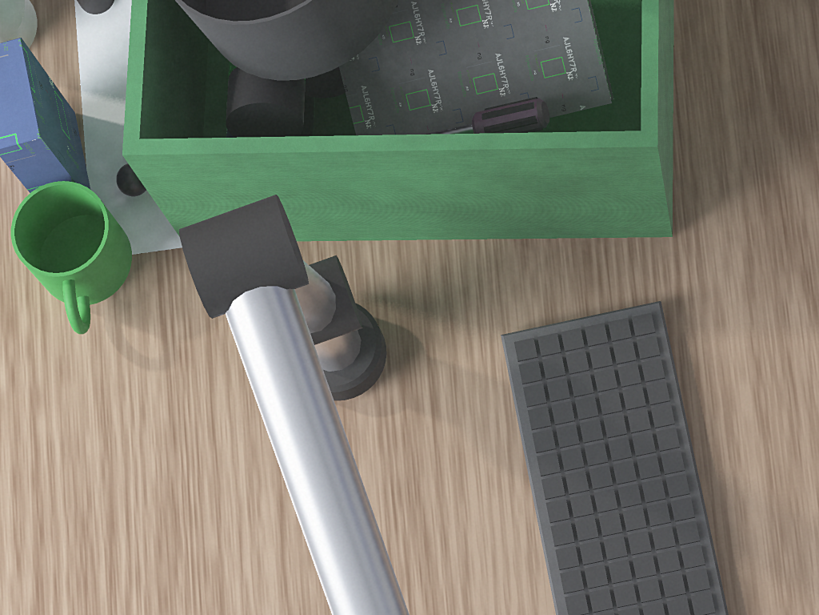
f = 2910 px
I'd like to know which is nearer the camera: the box at pixel (36, 122) or point (262, 392).
Answer:
Point (262, 392) is closer to the camera.
From where this photo was taken, how far away is the screwdriver at pixel (507, 118)?
Answer:
Around 2.25 metres.
Which is farther away in this picture, point (285, 262) or the mug at pixel (72, 247)?
Answer:
I think the mug at pixel (72, 247).
What's the distance from my viewpoint to point (497, 57)?
Answer:
Estimated at 2.27 metres.
For my depth test, please say which of point (69, 302) and point (274, 212) is the farther object.
Answer:
Point (69, 302), I'd say.
